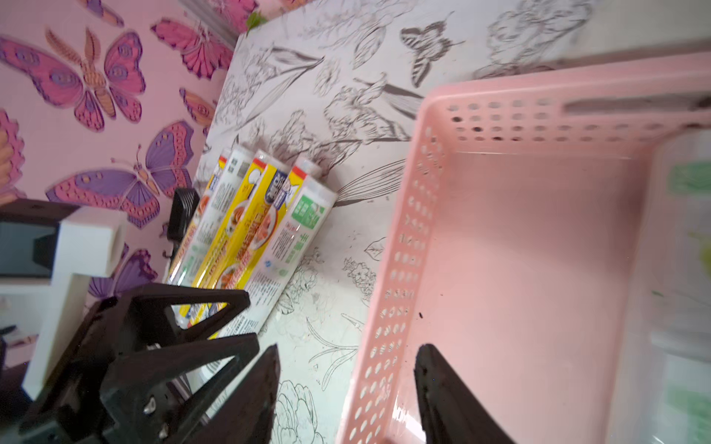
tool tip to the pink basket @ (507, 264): 18.2 cm
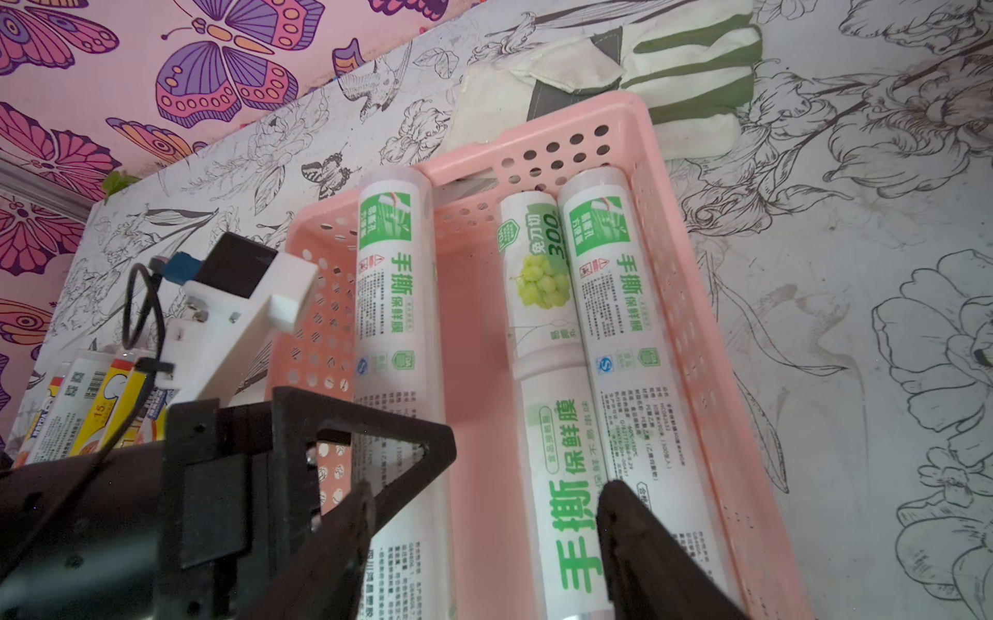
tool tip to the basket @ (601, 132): 20.2 cm
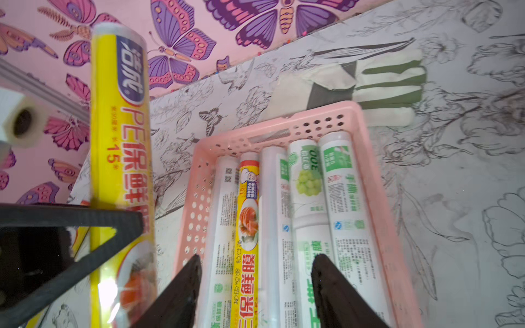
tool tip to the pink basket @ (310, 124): 20.8 cm
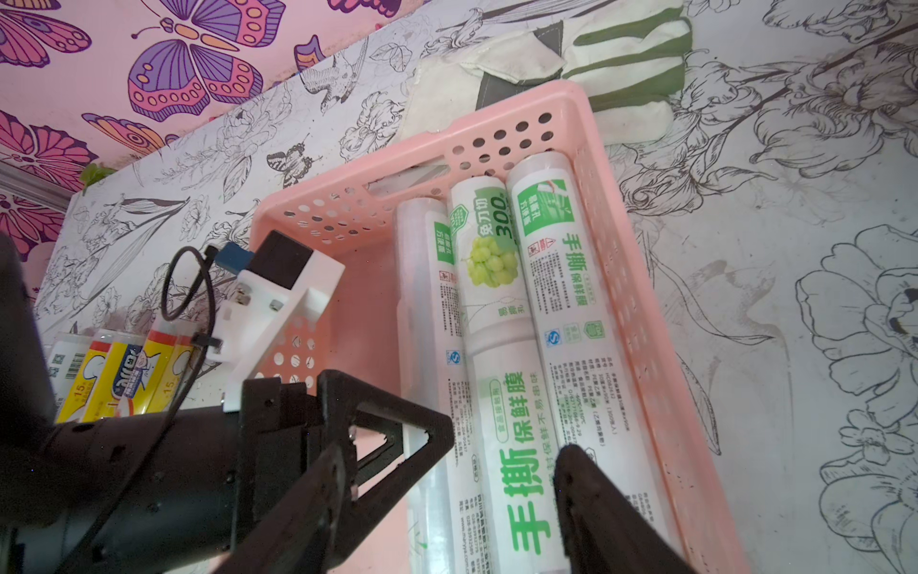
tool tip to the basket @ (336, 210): 22.2 cm
